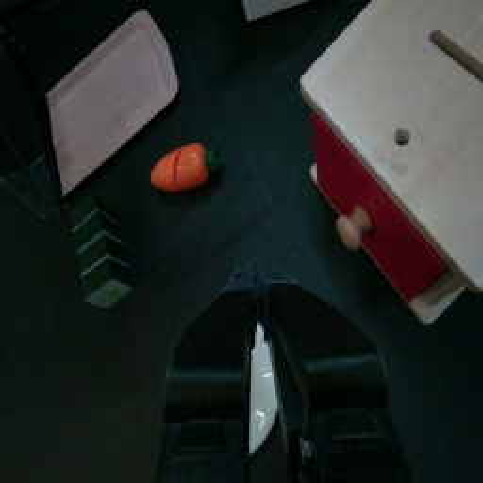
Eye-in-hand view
Longest visible extent of the small toy carrot located at <189, 166>? Reply in plain English.
The span of the small toy carrot located at <189, 166> along its longest direction is 8 centimeters.
Camera distance of the small toy carrot located at <189, 166>? Reply in plain English.
The small toy carrot located at <189, 166> has a depth from the camera of 32 centimeters.
